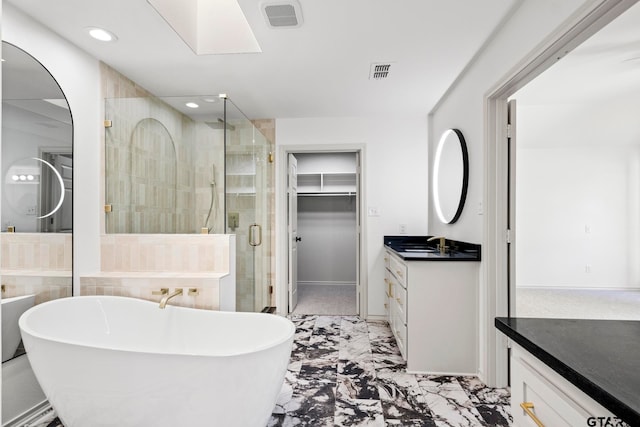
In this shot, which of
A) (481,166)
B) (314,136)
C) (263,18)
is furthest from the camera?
(314,136)

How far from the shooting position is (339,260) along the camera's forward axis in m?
5.72

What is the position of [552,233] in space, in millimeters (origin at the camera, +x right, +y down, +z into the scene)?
(3373, 290, 4648)

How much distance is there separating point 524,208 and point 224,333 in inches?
181

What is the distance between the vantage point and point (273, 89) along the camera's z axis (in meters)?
3.08

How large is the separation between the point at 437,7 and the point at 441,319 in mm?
2140

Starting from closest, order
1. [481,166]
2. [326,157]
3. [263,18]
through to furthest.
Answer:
1. [263,18]
2. [481,166]
3. [326,157]

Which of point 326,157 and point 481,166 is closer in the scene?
point 481,166

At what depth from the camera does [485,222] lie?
232 centimetres

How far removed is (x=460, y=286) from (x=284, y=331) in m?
1.42

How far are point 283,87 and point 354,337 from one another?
2542mm

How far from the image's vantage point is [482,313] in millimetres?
2377

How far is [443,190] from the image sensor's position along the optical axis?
333 cm

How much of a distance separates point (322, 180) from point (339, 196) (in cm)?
46

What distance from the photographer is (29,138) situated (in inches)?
79.0

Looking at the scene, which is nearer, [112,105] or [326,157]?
[112,105]

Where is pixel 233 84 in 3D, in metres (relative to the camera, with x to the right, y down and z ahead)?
(-0.81, -1.20, 2.99)

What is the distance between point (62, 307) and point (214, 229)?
1.08 meters

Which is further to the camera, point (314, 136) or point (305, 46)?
point (314, 136)

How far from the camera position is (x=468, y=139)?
272 cm

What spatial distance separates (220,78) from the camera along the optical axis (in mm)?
2861

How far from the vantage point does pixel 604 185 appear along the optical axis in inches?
162

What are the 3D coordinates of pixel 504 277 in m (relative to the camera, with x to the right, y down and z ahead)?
(1.31, 0.45, 2.27)
